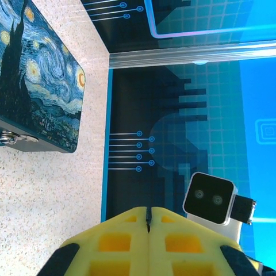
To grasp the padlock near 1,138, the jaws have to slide left.
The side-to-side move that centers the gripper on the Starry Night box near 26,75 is 12 cm left.
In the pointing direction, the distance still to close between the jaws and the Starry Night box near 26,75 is 15 cm.
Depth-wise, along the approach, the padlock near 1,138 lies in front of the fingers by 13 cm.
